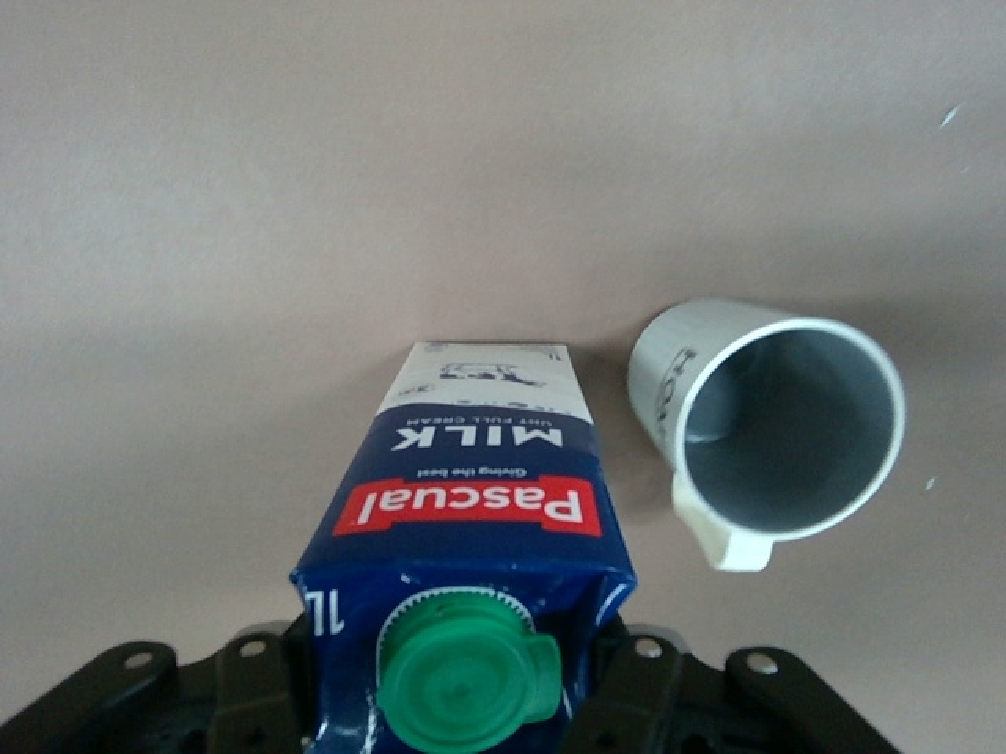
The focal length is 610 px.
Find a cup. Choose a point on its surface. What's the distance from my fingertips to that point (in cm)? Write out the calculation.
Where the fingertips would meet: pixel (469, 613), depth ≈ 16.4 cm
Cup: pixel (774, 409), depth ≈ 29.2 cm
Ahead = object depth - fingertip depth = 29.2 - 16.4 = 12.8 cm
Right of the fingertips ≈ 13.8 cm
Down from the fingertips ≈ -5.0 cm
Distance = sqrt(ahead^2 + right^2 + down^2) = sqrt(12.8^2 + 13.8^2 + (-5.0)^2) = 19.5 cm
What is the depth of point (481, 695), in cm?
10.8
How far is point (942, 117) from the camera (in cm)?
27.9
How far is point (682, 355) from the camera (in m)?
0.23
